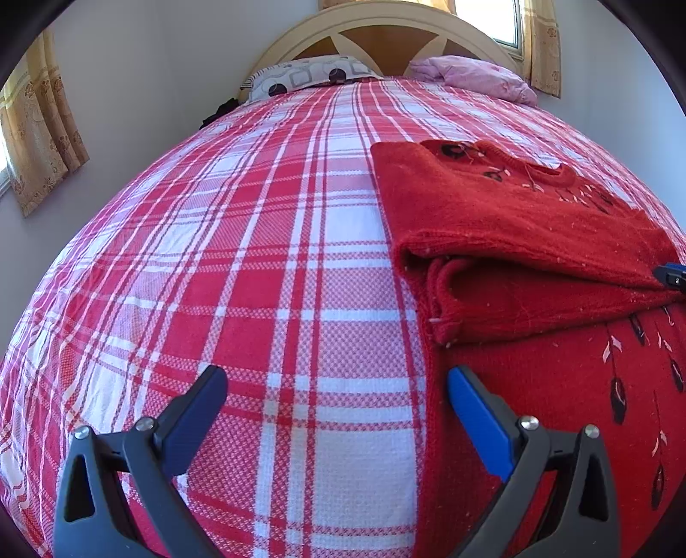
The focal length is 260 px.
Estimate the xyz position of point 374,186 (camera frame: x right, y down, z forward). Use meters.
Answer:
(0.036, -0.095, 0.220)

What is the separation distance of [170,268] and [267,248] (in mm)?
90

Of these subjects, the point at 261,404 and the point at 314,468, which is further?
the point at 261,404

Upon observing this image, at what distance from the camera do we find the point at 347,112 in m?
0.476

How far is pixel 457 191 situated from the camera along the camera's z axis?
0.505 ft

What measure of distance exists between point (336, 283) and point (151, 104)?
6.127 ft

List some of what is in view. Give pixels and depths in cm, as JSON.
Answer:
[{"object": "bedspread", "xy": [240, 266], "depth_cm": 17.5}]

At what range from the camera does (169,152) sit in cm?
48.5

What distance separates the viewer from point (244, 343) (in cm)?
13.4

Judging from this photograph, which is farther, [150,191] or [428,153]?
[150,191]

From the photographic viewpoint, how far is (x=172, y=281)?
17.6cm

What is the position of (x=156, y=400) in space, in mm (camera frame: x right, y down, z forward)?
(-99, 60, 112)

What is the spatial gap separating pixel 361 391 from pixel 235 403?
0.197 feet

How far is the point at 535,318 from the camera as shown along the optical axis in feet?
0.361

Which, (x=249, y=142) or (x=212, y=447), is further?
(x=249, y=142)

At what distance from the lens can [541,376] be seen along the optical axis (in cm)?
9.4

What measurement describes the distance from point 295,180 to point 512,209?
0.201 m

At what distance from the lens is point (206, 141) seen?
1.514 feet
